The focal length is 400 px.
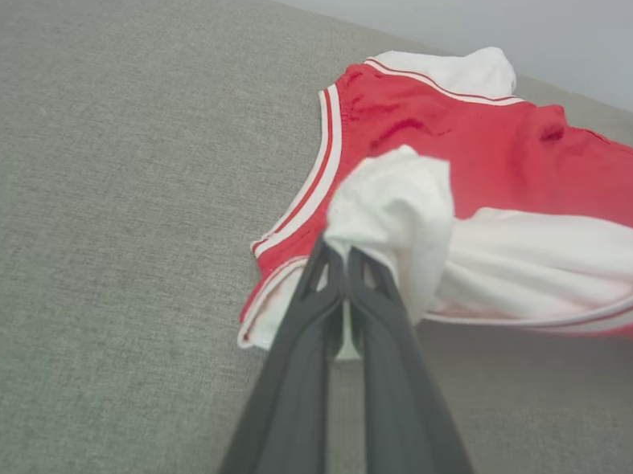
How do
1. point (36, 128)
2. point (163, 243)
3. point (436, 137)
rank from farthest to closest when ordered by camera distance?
point (436, 137), point (36, 128), point (163, 243)

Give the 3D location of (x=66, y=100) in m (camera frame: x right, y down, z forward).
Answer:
(-0.163, -0.090, 0.268)

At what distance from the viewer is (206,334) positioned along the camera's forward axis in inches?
7.97

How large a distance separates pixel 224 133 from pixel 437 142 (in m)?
0.157

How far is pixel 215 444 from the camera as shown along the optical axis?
18.3 centimetres

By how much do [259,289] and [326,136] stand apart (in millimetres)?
128

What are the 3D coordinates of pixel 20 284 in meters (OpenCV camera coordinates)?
(-0.139, 0.022, 0.201)

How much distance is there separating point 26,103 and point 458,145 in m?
0.298

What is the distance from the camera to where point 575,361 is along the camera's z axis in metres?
0.225

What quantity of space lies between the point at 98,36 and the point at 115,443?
0.293m

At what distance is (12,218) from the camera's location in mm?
218

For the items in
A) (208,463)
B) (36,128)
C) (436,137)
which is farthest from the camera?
(436,137)

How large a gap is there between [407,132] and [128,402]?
242mm

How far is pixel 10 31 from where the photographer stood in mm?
304

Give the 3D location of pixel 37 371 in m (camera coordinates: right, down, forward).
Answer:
(-0.119, 0.058, 0.184)

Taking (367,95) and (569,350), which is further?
(367,95)

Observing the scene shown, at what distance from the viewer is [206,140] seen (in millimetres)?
266

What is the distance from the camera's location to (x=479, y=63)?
36.4 centimetres

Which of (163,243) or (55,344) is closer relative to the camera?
(55,344)

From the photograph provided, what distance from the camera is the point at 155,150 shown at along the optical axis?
0.254 metres

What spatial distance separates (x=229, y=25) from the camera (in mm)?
360

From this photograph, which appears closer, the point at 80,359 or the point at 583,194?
the point at 80,359

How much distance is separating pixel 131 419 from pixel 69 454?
0.96 inches
